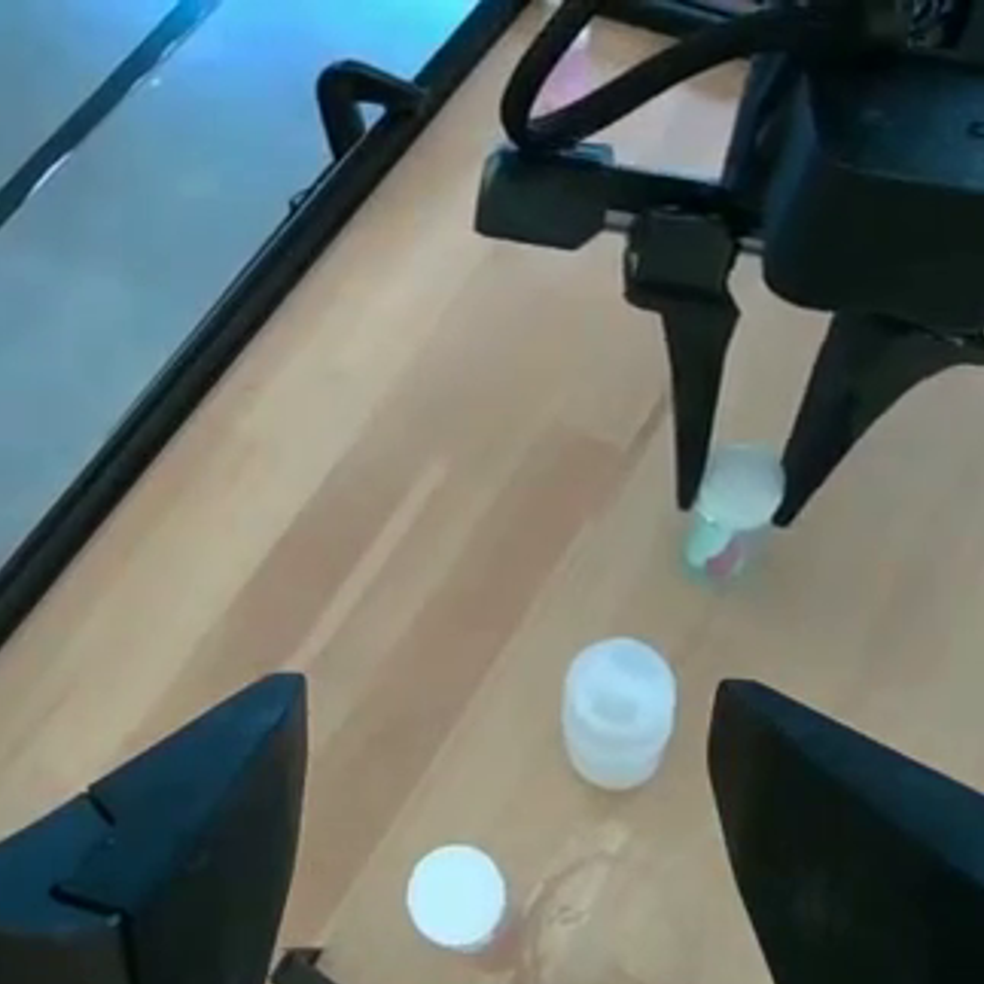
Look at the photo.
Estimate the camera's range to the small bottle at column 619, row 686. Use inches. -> I'd say 11.0 in.
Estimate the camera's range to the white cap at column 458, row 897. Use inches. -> I'd say 10.3 in.
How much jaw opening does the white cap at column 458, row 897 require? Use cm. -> About 2.5 cm.
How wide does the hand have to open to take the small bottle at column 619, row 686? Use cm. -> About 3.1 cm, judging by the image.
